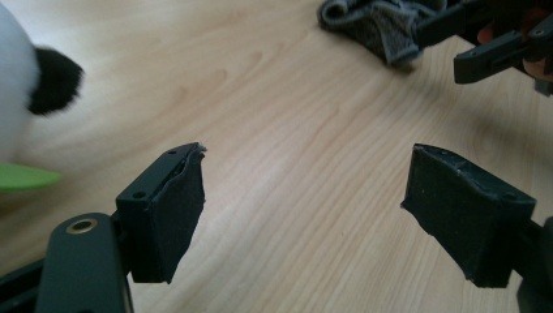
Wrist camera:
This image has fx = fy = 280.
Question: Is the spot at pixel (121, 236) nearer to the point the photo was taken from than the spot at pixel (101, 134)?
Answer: yep

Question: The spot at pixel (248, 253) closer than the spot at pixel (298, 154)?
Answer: yep

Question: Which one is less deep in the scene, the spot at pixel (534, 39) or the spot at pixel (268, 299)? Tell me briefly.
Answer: The spot at pixel (268, 299), it seems.

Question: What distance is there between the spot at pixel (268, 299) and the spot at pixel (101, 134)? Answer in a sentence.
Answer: It's about 14.0 cm.

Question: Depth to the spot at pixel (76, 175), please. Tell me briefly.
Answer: Roughly 15.6 cm from the viewpoint.

